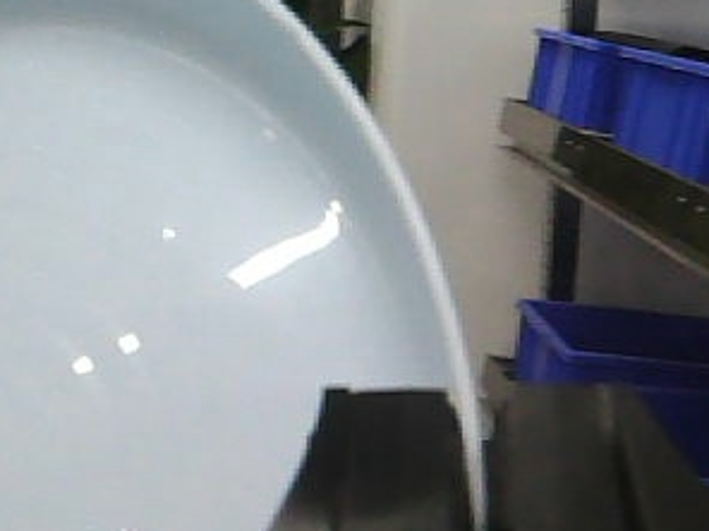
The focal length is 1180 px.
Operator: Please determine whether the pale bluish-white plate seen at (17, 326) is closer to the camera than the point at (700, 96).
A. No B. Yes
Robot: B
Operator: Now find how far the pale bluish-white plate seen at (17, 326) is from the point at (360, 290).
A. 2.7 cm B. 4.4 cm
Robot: B
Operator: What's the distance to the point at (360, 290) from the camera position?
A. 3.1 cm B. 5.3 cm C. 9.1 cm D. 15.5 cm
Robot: D
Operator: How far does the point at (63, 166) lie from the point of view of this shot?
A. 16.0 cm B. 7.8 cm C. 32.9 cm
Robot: A
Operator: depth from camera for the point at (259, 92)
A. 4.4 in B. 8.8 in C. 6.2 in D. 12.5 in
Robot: C
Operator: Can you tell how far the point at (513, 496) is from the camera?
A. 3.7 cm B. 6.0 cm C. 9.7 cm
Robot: C
